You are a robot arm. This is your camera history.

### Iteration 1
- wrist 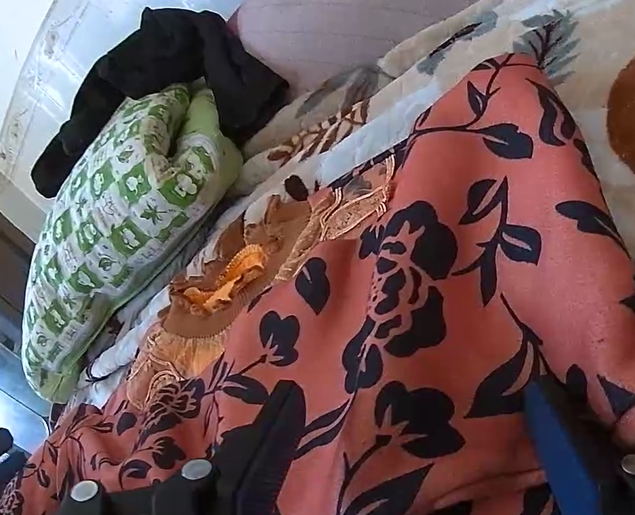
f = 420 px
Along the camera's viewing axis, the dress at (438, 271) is 13.8 cm out.
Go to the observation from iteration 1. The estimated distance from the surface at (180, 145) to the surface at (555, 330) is 45.7 cm.

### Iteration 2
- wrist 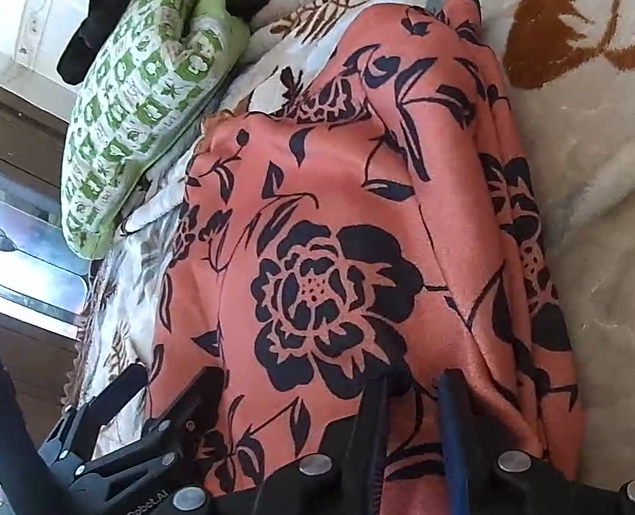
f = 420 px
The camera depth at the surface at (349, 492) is 7.3 cm.

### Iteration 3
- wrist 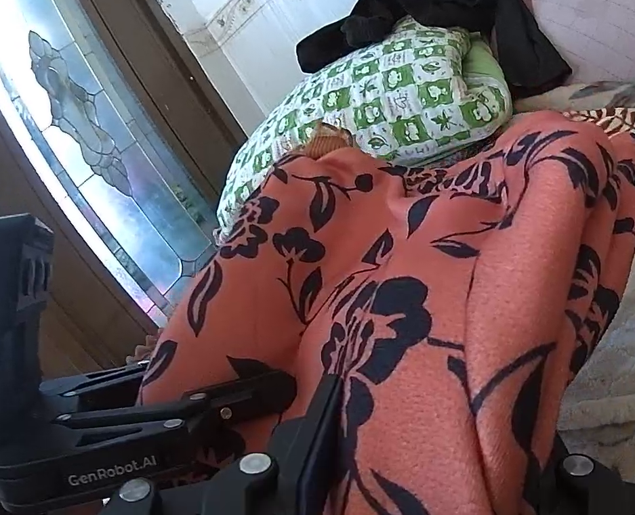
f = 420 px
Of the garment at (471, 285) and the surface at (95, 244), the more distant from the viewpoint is the surface at (95, 244).
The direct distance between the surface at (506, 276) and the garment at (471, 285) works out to 0.9 cm.
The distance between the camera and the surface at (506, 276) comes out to 8.7 cm.
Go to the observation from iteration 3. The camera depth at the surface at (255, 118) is 130.2 cm.
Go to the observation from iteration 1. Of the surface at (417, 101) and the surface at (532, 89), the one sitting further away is the surface at (417, 101).
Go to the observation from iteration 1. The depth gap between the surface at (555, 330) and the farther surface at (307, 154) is 29.8 cm.
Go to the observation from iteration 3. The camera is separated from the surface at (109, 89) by 101.2 cm.
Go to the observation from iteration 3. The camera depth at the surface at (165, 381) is 18.3 cm.
